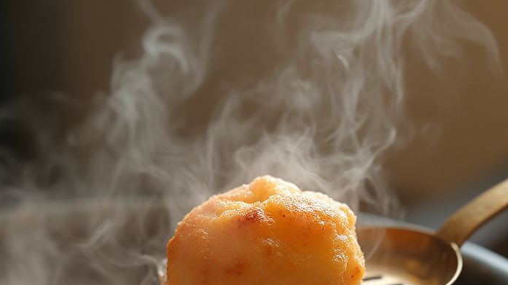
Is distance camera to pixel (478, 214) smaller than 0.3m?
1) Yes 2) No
2) No
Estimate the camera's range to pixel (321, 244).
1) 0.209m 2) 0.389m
2) 0.389m
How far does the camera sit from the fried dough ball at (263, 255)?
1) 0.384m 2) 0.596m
1) 0.384m
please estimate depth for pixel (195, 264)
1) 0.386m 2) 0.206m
1) 0.386m
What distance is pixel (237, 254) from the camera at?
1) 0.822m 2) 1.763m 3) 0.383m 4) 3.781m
3) 0.383m
